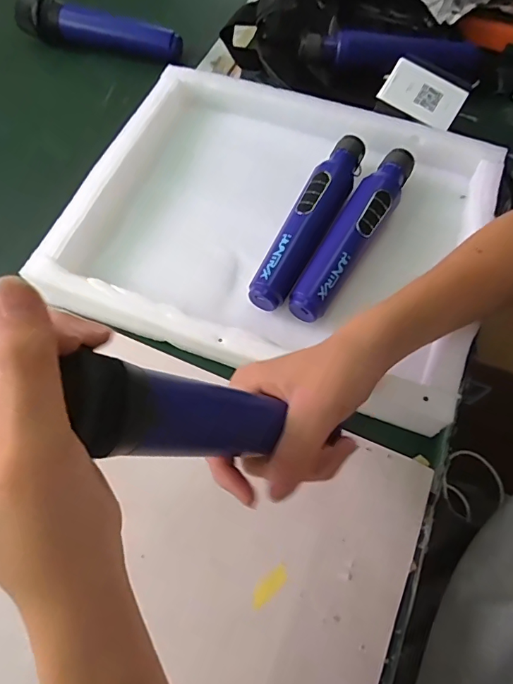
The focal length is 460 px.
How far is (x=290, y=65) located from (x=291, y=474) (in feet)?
1.548

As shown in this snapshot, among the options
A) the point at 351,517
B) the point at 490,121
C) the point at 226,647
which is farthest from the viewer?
the point at 490,121

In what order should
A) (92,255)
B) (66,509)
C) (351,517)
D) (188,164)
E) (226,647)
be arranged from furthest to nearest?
(188,164)
(92,255)
(351,517)
(226,647)
(66,509)

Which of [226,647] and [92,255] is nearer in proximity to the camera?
[226,647]

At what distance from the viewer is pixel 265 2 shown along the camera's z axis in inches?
19.87

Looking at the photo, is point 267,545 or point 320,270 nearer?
point 267,545

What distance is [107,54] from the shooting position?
562 mm

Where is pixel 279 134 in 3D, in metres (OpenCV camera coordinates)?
(0.023, -0.216, 0.473)

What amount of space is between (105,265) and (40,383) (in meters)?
0.252

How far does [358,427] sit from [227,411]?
0.165 metres

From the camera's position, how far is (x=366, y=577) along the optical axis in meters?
0.321

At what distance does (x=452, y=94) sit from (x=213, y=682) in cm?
55.0

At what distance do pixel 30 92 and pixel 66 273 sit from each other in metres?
0.300

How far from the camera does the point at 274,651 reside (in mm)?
303

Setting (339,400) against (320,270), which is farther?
(320,270)

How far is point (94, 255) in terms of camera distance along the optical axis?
1.264 ft

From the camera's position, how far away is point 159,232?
0.407 meters

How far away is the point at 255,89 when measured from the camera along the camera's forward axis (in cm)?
46.2

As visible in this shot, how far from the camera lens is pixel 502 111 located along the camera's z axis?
52.8cm

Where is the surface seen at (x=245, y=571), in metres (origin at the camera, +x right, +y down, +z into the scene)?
(-0.007, 0.159, 0.318)

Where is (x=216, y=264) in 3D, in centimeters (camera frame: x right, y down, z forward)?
(-3.6, -7.0, 41.0)

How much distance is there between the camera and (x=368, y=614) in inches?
12.25

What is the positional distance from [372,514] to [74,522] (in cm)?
24.2
